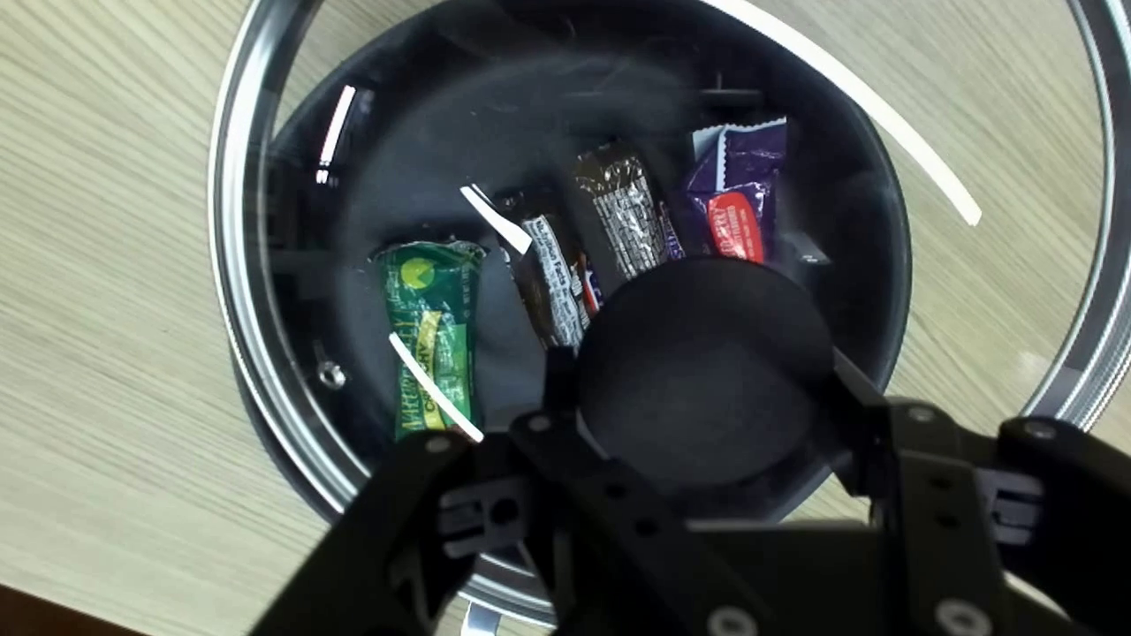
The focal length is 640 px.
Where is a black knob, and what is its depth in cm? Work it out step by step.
Pixel: (703, 370)
Endpoints: (580, 373), (829, 373)
Apparent size = 829 − 580 = 249 px
True size ≈ 5.6 cm
Distance from the camera = focal length × true size / apparent size = 640 × 5.6 / 249 = 14.4 cm
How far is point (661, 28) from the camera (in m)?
0.247
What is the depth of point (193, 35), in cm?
25.8
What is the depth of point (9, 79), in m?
0.256
